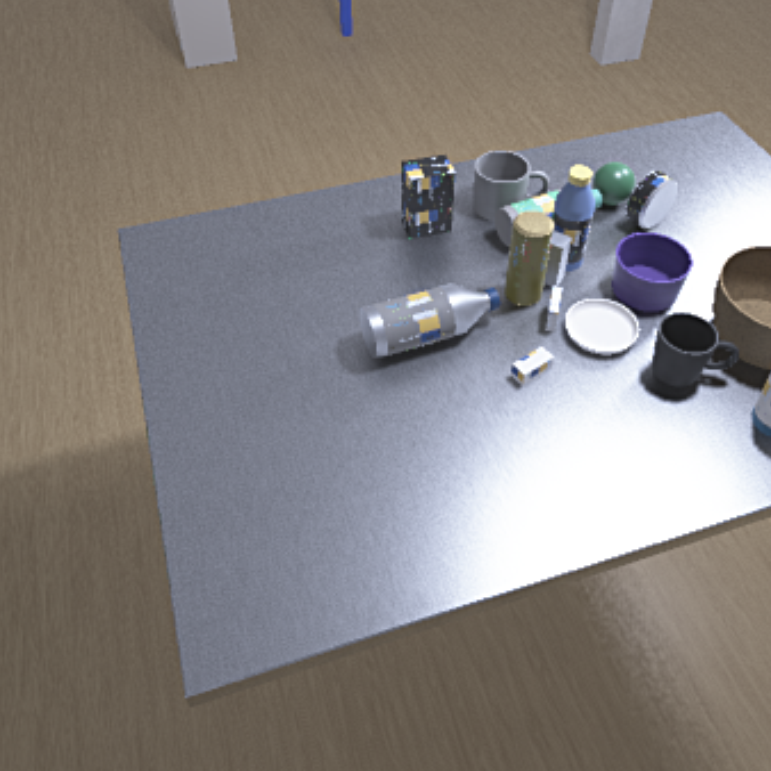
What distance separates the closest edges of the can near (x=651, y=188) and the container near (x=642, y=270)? 2.4 in
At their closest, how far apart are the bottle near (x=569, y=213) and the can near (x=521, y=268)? 1.9 in
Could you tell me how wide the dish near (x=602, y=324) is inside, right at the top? 3.7 in
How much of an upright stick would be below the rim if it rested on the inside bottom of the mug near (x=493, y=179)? 2.6 in
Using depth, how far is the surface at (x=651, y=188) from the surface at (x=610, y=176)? 3.0 in
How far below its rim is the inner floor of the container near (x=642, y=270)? 2.3 in
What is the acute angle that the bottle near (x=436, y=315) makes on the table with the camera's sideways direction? 20°
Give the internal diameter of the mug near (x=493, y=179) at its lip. 3.1 in
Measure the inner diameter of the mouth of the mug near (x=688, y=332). 2.7 in
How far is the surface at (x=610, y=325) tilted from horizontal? 1°
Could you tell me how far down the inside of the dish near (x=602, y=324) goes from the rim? 0.5 in
